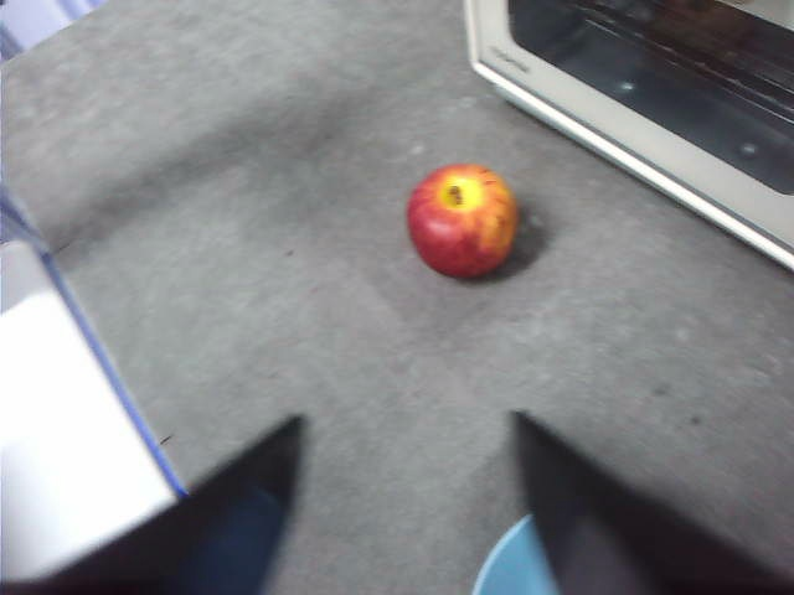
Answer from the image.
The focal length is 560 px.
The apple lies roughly 10 inches from the fingertips.
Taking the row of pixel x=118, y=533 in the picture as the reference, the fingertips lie above it.
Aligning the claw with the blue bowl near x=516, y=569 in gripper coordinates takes 2 inches to the right and 5 inches down.
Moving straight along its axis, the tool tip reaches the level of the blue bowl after 4 inches.
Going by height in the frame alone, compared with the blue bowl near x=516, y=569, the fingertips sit higher.
